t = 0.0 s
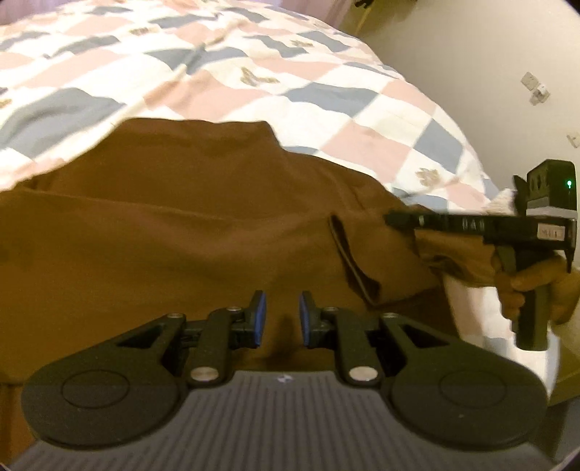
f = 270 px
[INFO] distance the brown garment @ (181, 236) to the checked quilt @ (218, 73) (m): 0.307
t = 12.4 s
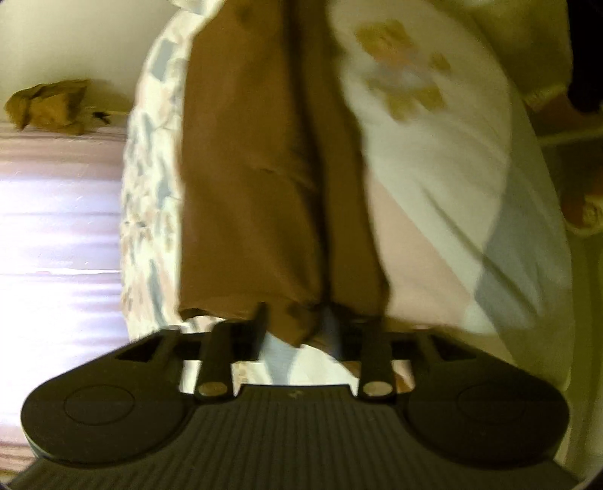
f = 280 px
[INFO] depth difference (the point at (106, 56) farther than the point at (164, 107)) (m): 0.793
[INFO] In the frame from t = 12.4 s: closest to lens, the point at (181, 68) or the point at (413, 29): point at (413, 29)
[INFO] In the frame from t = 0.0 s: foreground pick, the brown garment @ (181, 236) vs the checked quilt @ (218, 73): brown garment
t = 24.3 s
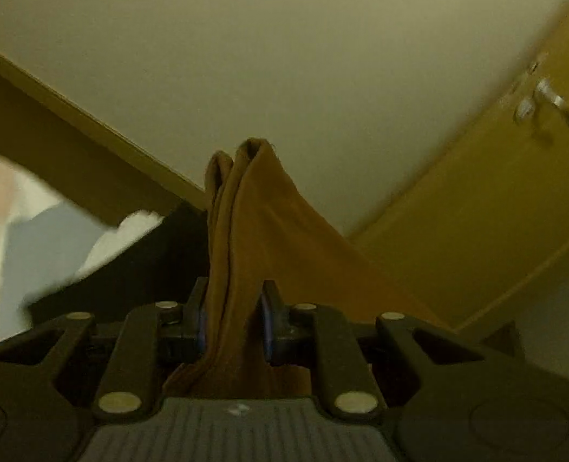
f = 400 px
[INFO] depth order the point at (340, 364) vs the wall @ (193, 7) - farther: wall @ (193, 7)
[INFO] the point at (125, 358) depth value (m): 0.074
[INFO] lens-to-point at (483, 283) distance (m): 1.246
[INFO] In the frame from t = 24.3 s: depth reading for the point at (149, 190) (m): 1.326
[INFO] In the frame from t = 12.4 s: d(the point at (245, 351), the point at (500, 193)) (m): 0.109
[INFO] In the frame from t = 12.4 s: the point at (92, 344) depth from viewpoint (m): 1.345
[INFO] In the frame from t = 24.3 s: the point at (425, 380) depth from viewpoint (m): 0.068
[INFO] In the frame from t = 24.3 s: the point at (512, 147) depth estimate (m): 0.852
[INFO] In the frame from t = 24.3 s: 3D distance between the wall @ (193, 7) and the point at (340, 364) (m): 1.175
